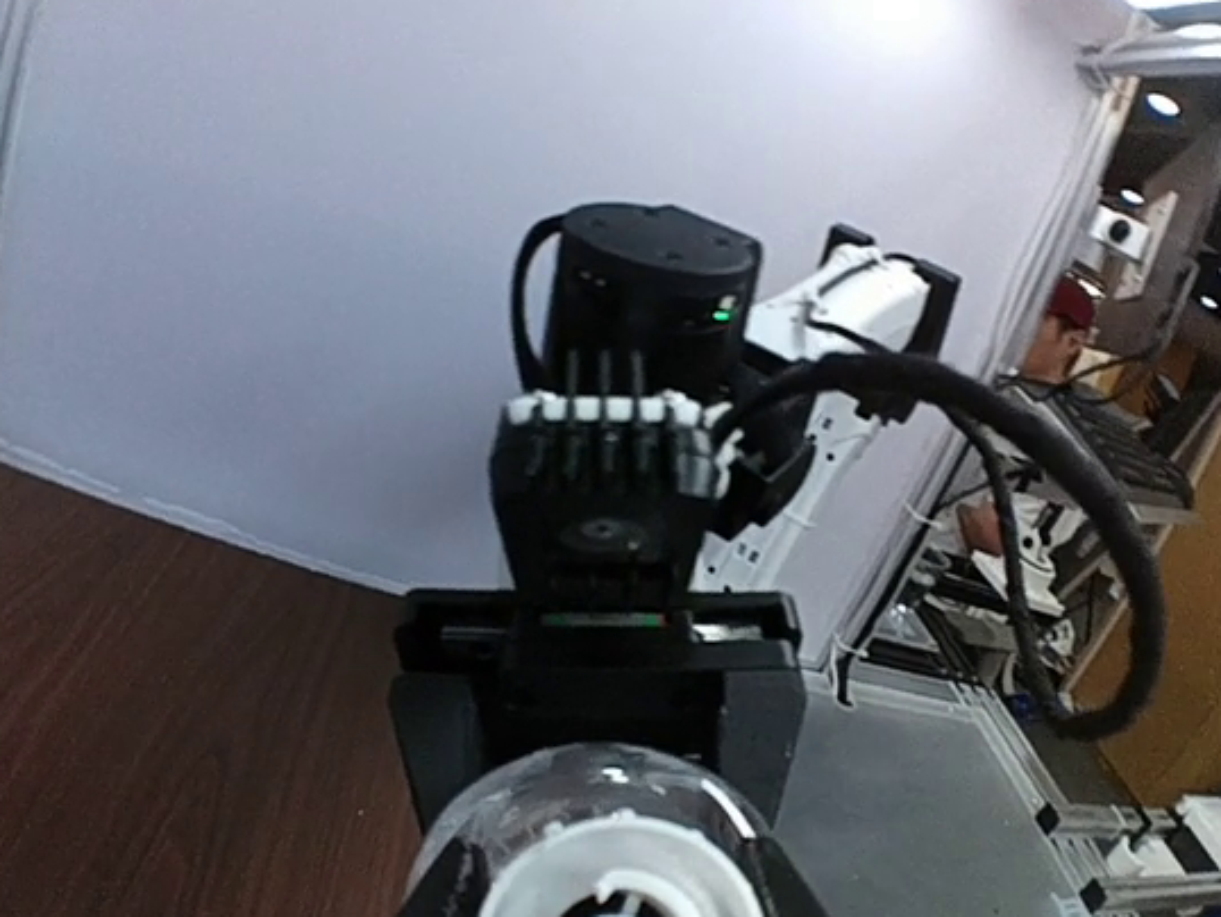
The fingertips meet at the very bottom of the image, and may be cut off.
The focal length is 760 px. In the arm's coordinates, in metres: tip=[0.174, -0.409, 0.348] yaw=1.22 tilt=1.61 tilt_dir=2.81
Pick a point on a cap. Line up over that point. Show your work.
Cap: pixel (620, 911)
Going straight down, the gripper lands: below the image
Error right in the image ≈ -0.004 m
Error up in the image ≈ -0.020 m (measured parallel to the ground, though from here the point appears above the landing spot)
Image right, in the arm's axes = (cos(yaw), sin(yaw)) = (cos(1.22), sin(1.22)) = (0.344, 0.939)
Image up, in the arm's axes = (-sin(yaw), cos(yaw)) = (-0.939, 0.344)
Move = error right · image right + error up · image up = -0.004 · (0.344, 0.939) + (-0.020) · (-0.939, 0.344) = (0.017, -0.011) m
Target = tip + move = (0.174, -0.409) + (0.017, -0.011) = (0.191, -0.420) m
Length of the move = √(0.017² + (-0.011)²) = 0.02025 m
Lined up already (within 0.02 m)? 0.02025 ≥ 0.02, so no
